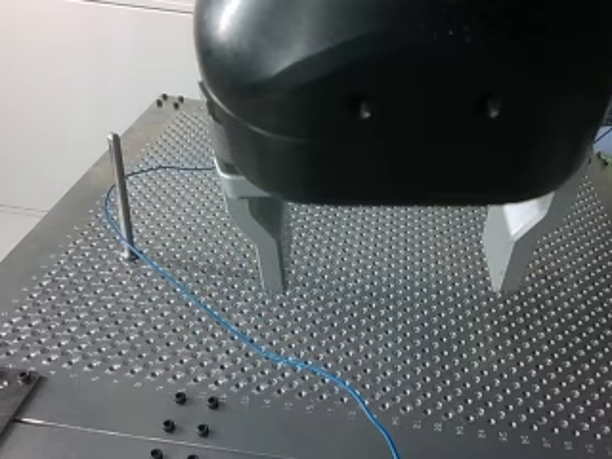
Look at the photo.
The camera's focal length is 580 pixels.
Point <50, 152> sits 178 cm from the camera.
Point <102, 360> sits 57 cm from the camera.
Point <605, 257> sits 77 cm from the camera.
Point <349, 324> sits 63 cm from the camera.
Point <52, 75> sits 164 cm from the camera.
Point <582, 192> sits 91 cm from the camera.
